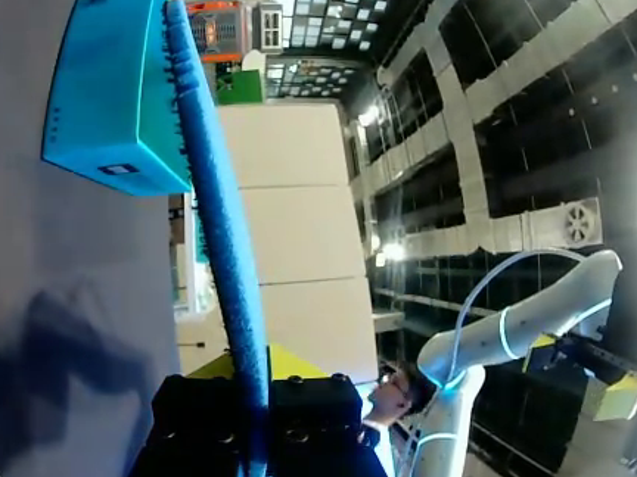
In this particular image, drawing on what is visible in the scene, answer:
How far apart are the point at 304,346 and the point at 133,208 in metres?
1.774

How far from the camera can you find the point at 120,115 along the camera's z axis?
0.921 feet

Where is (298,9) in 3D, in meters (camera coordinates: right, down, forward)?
(-0.264, -6.819, 7.499)

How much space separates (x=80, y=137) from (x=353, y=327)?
2.173 meters

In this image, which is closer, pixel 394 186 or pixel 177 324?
pixel 177 324

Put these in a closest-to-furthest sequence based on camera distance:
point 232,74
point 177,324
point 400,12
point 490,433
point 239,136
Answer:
point 177,324, point 239,136, point 490,433, point 400,12, point 232,74

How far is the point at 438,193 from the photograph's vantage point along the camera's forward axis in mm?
7842

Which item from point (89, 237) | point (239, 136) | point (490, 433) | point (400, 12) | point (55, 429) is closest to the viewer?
point (55, 429)

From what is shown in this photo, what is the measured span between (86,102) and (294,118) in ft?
8.319

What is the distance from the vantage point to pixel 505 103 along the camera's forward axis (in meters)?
5.407

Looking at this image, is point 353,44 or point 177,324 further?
point 353,44

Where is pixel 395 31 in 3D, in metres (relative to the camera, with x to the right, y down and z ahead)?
(2.726, -6.309, 7.975)

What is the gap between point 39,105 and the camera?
238mm

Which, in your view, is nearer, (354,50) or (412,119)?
(412,119)

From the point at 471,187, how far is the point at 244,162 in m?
5.974

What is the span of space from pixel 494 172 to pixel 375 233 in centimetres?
475.5

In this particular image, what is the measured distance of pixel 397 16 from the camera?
25.211ft

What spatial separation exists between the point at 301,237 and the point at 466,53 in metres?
6.882

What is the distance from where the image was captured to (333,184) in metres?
2.574

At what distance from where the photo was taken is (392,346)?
364.53 inches

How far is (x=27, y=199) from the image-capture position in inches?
9.27

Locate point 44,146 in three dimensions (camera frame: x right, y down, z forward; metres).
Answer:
(-0.329, -0.113, 0.259)

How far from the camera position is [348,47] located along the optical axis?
30.409 feet
